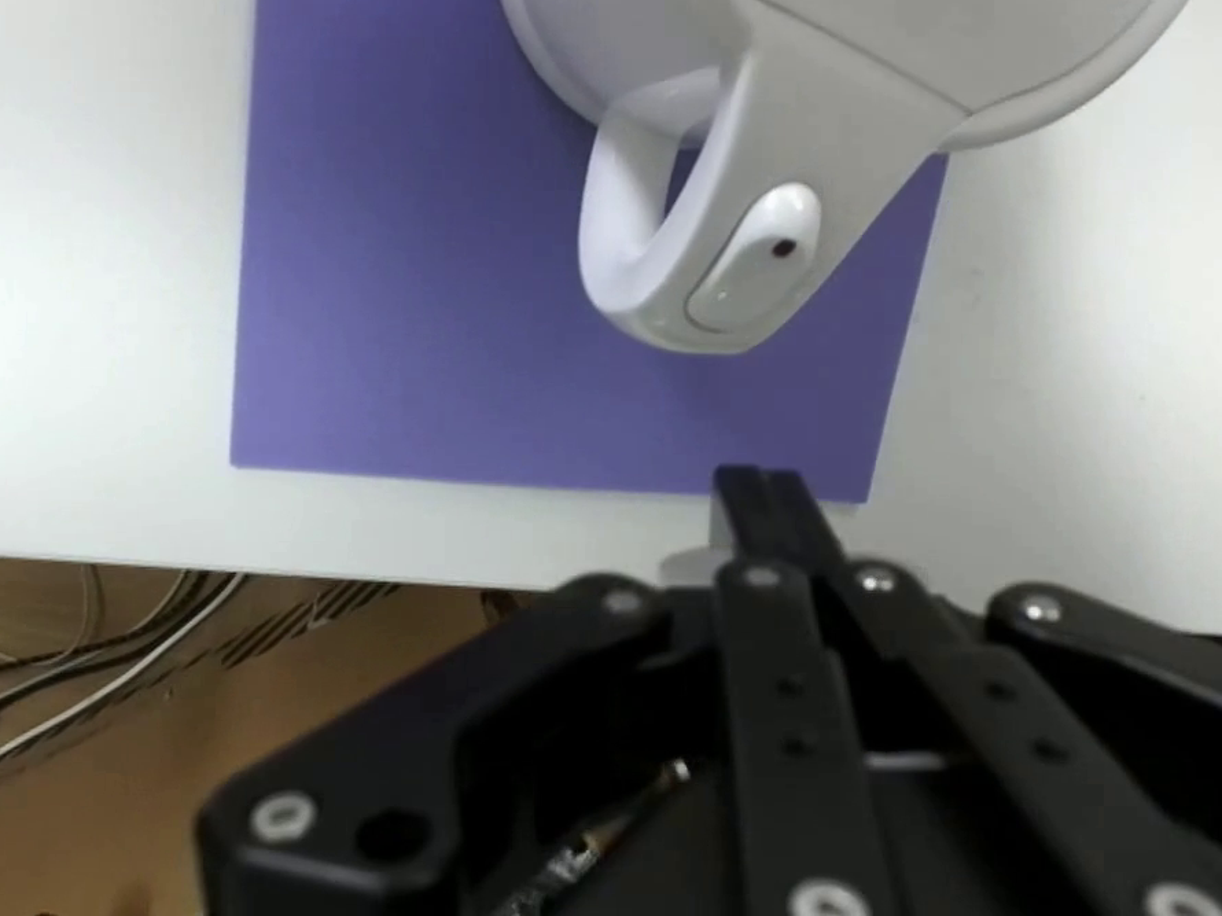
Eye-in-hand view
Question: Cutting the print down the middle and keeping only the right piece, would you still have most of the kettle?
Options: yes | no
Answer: yes

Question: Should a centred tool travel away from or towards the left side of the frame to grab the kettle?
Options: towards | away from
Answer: away from

